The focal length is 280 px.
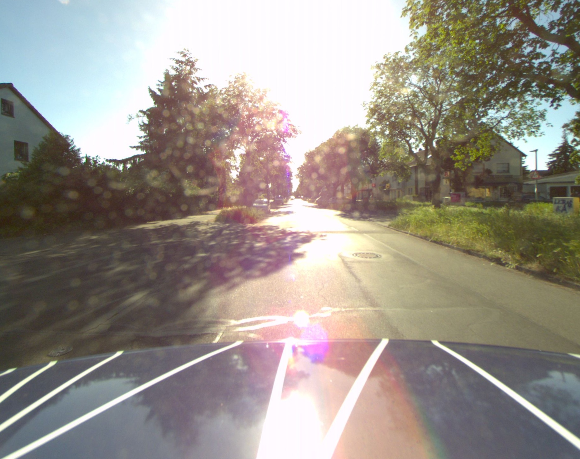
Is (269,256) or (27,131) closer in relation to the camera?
(269,256)

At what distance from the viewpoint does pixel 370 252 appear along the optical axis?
8639 millimetres

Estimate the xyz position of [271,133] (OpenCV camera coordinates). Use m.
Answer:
(-1.74, -8.89, 25.40)

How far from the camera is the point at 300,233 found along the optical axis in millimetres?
13263

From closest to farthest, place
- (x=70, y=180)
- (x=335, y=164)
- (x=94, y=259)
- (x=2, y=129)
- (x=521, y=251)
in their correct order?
(x=521, y=251)
(x=94, y=259)
(x=70, y=180)
(x=2, y=129)
(x=335, y=164)

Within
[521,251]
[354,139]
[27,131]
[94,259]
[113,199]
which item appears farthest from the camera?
[354,139]

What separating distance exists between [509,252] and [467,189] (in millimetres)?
33109

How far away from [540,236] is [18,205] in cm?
1780

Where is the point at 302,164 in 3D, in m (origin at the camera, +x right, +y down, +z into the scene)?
(2.64, -13.91, 59.25)

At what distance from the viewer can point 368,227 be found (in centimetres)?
1591

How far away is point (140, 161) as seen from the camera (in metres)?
25.1

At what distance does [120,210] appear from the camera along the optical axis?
1519 cm

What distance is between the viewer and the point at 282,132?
23.2m

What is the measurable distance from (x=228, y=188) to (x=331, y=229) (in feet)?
105

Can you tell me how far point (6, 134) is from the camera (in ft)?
57.3

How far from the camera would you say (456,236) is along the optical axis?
28.3ft

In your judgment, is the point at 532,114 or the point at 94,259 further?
the point at 532,114

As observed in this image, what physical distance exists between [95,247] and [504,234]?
13103 millimetres

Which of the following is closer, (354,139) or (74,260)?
(74,260)

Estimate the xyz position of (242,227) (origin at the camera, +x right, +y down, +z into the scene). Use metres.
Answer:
(-2.77, -0.16, 16.42)

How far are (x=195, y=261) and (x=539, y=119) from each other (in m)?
16.1

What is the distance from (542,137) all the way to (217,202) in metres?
29.9

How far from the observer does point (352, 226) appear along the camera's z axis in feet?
52.9
